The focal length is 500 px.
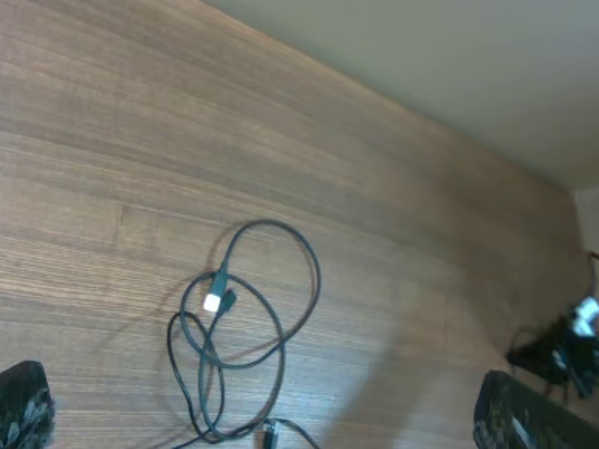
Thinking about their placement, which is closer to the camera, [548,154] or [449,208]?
[449,208]

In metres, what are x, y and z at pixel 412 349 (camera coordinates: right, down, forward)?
(0.146, 0.162, 0.666)

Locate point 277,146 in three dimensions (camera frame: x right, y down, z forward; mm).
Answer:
(-27, -95, 612)

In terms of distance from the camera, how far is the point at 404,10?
624mm

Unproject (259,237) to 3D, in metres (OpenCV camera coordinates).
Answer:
(-0.046, 0.014, 0.558)

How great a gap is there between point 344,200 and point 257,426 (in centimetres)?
30.0

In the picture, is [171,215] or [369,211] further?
[369,211]

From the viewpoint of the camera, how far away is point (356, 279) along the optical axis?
2.087ft

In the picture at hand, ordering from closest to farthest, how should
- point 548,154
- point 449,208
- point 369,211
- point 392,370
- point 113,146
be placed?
point 113,146
point 392,370
point 369,211
point 449,208
point 548,154

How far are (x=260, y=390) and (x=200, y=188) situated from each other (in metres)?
0.218

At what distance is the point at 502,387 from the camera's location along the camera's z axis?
0.090 m

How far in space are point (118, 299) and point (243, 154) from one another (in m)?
0.222

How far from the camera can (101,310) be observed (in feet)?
1.415

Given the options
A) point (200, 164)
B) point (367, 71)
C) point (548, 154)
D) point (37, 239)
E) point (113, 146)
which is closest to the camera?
point (37, 239)

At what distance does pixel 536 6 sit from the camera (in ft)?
2.023

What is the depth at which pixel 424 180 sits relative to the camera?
782 mm

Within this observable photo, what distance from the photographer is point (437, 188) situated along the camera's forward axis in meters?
0.797

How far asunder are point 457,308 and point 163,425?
0.468 m

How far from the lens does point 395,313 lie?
66.2 cm

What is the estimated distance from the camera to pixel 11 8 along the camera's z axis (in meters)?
0.448

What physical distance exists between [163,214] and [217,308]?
109mm

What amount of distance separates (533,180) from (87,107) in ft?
2.787

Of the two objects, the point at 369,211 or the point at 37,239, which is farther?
the point at 369,211
